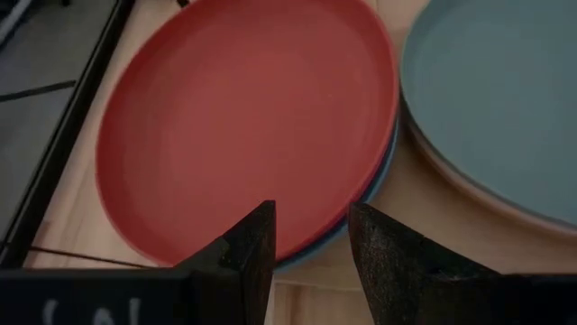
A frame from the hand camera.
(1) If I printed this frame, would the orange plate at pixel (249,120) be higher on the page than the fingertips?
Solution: Yes.
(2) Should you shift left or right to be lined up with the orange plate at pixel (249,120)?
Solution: For the orange plate at pixel (249,120), it's left.
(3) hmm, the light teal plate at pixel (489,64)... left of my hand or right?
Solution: The answer is right.
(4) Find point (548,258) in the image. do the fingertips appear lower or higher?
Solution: In the image, the fingertips appear higher than point (548,258).
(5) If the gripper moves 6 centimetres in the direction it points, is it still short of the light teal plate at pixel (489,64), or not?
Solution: Yes
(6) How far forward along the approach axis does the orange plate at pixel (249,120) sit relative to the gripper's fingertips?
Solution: That'd be 0.10 metres.
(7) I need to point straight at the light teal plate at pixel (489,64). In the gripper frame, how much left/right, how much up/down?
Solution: It's 0.11 metres to the right and 0.05 metres up in the gripper's frame.
